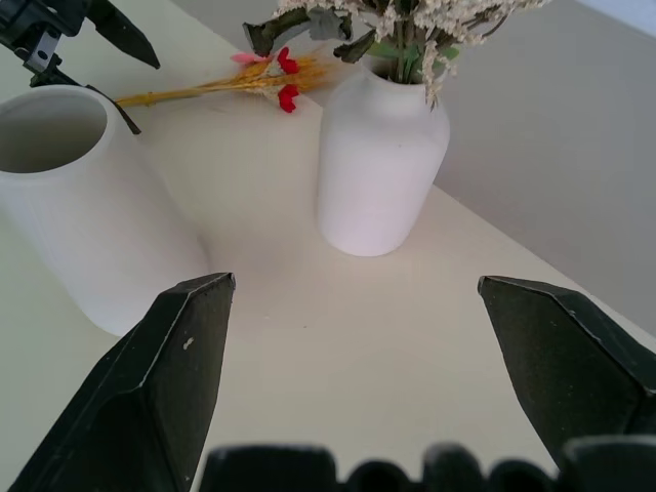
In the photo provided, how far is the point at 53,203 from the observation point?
17.0 centimetres

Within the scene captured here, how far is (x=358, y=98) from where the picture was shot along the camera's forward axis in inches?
9.17

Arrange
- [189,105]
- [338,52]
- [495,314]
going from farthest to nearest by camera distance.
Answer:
1. [189,105]
2. [338,52]
3. [495,314]

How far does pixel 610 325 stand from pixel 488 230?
304mm

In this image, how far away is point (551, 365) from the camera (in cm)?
7.4

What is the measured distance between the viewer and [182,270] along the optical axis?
0.808ft

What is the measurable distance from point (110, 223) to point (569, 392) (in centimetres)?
19.0

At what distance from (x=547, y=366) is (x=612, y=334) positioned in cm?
1.4

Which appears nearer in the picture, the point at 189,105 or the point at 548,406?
the point at 548,406

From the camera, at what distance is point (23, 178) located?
0.16 m

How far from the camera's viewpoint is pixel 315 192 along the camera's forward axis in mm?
356

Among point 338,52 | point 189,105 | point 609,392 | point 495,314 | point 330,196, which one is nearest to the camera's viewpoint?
point 609,392

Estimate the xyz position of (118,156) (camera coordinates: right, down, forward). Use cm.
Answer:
(-8.8, -3.8, 17.2)

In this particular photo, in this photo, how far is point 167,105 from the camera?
1.309 feet

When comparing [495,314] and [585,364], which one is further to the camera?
[495,314]

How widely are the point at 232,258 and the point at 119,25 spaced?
0.21m

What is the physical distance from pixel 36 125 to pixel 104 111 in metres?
0.03

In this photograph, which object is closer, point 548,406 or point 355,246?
point 548,406

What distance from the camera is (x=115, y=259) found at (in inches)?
8.19

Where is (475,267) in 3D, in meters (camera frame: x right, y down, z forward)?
(0.126, 0.018, 0.333)

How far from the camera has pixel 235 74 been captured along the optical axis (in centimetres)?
44.1

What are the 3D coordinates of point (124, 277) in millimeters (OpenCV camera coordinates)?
(-109, 18, 221)

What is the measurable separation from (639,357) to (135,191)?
0.19 metres
